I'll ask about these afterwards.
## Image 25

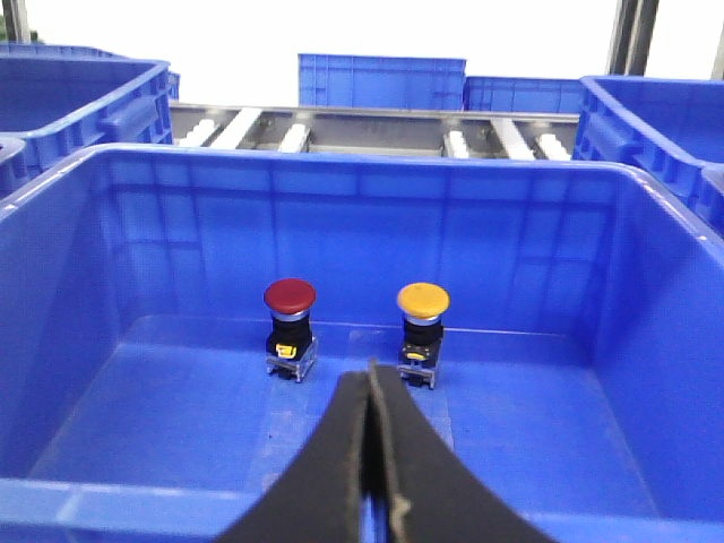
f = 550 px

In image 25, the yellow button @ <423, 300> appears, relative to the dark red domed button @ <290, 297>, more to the right.
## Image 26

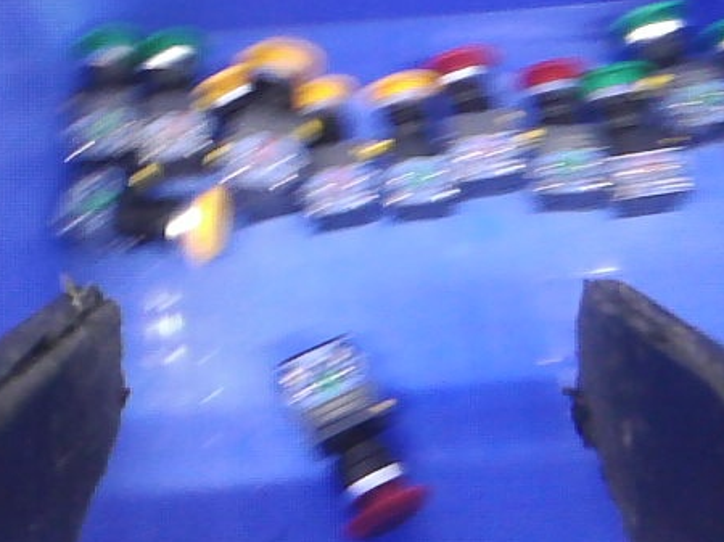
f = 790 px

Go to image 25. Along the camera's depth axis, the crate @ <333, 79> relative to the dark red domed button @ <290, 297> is farther.
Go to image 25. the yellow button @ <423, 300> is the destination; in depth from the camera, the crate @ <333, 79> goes closer
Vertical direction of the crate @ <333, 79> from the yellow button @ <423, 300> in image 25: up
